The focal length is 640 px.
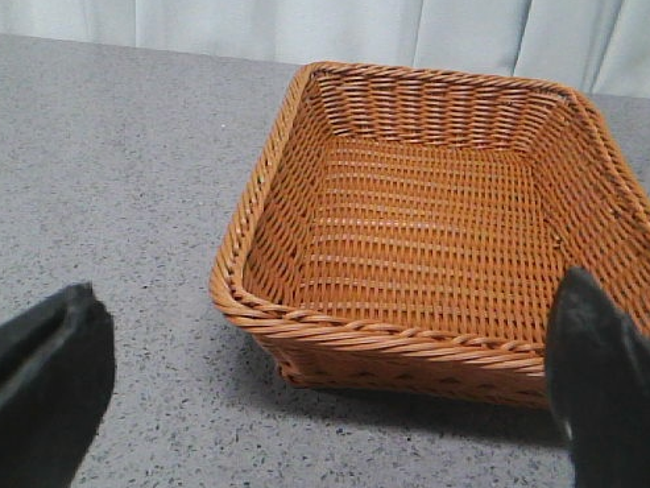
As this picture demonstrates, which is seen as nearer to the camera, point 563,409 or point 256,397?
point 563,409

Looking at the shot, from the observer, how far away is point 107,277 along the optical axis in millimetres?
402

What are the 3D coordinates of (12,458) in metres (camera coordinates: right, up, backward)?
(-0.036, -0.024, -0.078)

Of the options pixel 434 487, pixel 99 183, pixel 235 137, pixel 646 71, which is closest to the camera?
pixel 434 487

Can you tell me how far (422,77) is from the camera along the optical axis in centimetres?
54.0

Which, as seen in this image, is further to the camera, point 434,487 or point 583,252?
point 583,252

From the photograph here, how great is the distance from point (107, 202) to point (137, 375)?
0.562 feet

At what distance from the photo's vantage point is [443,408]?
1.100 feet

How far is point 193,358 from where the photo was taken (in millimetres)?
353

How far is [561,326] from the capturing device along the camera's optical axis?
9.9 centimetres

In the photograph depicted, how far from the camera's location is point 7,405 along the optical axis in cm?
7.6

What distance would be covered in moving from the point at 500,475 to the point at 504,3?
0.529 m

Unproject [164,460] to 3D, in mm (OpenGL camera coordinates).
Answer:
(-72, -96, -302)

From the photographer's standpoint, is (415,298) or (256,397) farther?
(415,298)

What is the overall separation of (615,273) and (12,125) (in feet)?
1.585

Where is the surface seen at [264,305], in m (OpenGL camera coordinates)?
(-0.026, -0.027, -0.286)

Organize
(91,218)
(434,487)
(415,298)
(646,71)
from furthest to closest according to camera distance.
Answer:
(646,71) > (91,218) > (415,298) > (434,487)

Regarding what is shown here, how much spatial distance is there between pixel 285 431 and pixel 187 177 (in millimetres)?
250

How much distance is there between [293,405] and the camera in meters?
0.331

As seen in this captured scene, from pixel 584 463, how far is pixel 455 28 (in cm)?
66.5

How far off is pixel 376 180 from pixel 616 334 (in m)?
0.421

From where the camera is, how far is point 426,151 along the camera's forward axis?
549 mm

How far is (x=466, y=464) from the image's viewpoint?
0.309 metres
